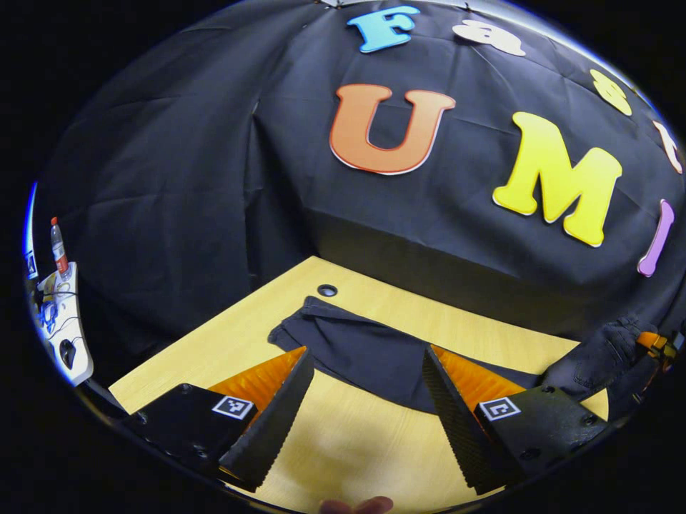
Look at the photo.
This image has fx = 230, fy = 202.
Quick one: depth of the jeans near (x=377, y=353)?
1: 18.1 cm
2: 56.2 cm
3: 26.4 cm
4: 38.5 cm
4
Kindly provide the distance between the jeans near (x=377, y=353) and the spot at (x=555, y=220).
1: 25.8 cm
2: 103.5 cm
3: 51.7 cm
3
Could you estimate how far the spot at (x=295, y=303) is from the camera?
1: 52.0 cm
2: 30.6 cm
3: 18.1 cm
4: 10.7 cm
1
So which is further, the spot at (x=555, y=220) or the spot at (x=476, y=331)?
1: the spot at (x=555, y=220)
2: the spot at (x=476, y=331)
2
Would you say the spot at (x=282, y=150) sits under 100 cm away from the camera?
1: Yes
2: No
1
